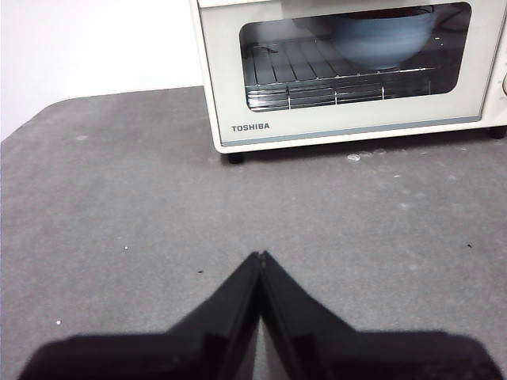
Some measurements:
The left/right gap between the gripper fingers and the blue bowl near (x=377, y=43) measures 5 in to the right.
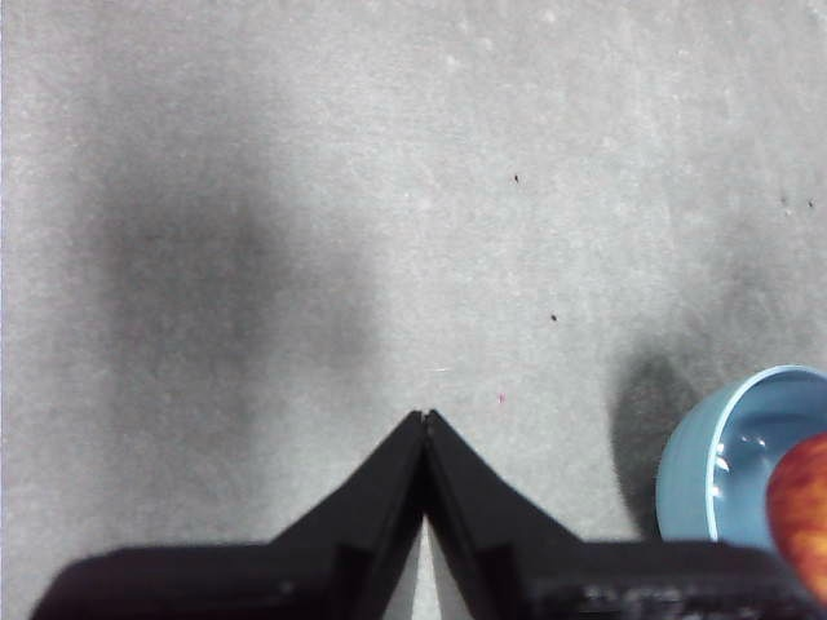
The left/right gap between the gripper fingers and the apple measures 6 in to the right.
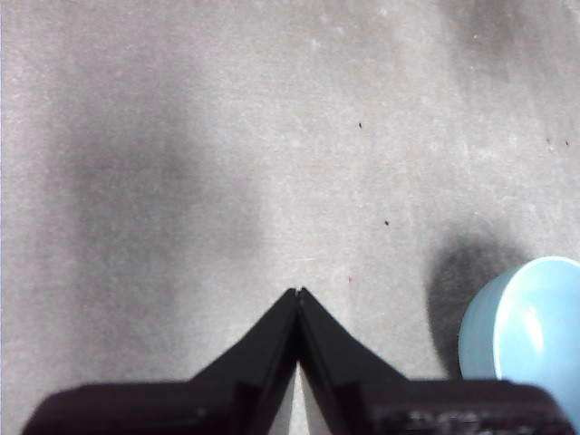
The left/right gap between the gripper fingers and the blue bowl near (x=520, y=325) measures 6 in to the right.
